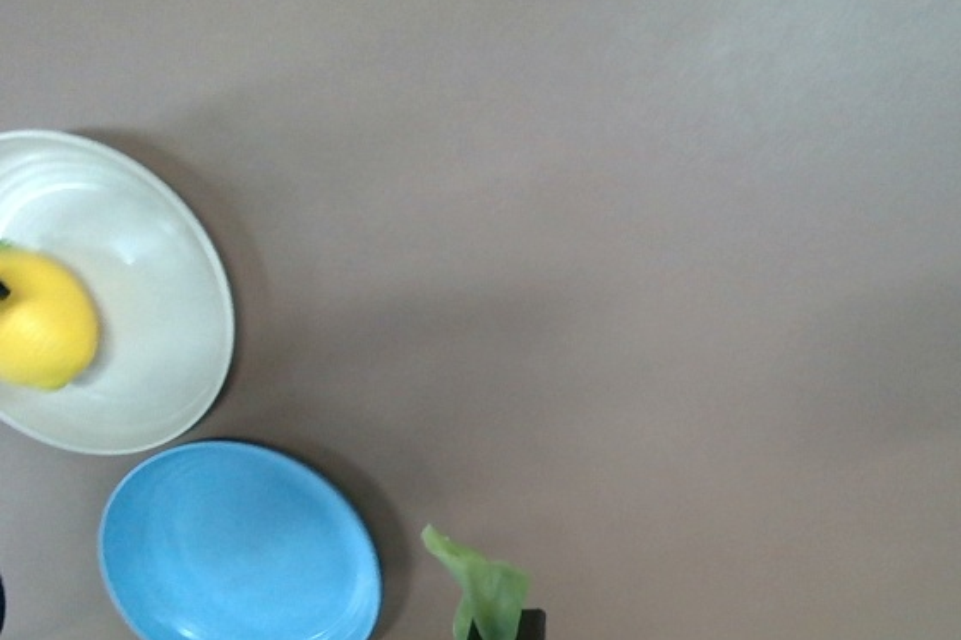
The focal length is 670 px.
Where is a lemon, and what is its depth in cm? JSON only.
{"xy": [47, 311], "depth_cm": 38.2}
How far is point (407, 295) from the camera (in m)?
0.412
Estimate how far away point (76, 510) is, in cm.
47.6
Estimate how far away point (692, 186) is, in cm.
38.3
